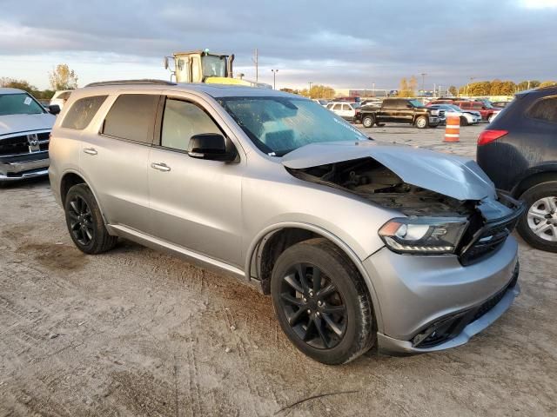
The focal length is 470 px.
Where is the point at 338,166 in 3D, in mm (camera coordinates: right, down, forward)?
(416, -290, 3199)

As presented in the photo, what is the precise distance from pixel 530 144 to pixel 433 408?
3.59 metres

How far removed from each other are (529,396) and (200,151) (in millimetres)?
2530

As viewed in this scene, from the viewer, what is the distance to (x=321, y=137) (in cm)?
394

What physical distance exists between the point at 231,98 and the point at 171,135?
24.0 inches

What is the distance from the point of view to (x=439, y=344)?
269 cm

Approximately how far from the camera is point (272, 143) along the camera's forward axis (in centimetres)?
354

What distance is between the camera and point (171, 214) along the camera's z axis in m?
3.82

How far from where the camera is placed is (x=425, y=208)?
2867mm

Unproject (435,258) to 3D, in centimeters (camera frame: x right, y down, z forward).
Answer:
(87, 28, 259)

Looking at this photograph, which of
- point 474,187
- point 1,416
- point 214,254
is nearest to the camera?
point 1,416

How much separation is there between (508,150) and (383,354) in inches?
137

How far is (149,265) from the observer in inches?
185

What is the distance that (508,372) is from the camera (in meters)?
2.90

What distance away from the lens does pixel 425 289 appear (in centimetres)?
252

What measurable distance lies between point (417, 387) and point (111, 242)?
3.45 m

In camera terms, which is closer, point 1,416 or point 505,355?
point 1,416

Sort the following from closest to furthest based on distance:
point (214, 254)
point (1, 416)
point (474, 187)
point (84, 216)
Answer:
point (1, 416)
point (474, 187)
point (214, 254)
point (84, 216)

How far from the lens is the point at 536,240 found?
5.05 m

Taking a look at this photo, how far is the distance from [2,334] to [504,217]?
3.56m

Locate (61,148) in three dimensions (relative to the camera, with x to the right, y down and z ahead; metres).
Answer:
(-2.32, -0.65, 4.96)

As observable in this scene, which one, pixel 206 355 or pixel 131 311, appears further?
pixel 131 311

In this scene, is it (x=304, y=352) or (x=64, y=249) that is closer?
(x=304, y=352)
